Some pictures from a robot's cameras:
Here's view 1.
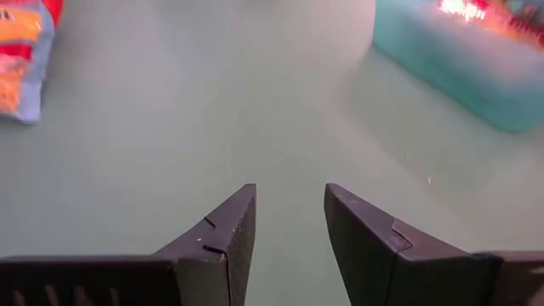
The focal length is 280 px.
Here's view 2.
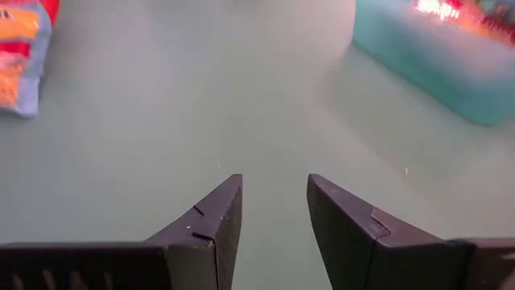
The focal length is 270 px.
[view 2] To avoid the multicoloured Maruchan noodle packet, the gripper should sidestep right.
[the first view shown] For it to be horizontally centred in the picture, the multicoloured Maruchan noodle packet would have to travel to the right.
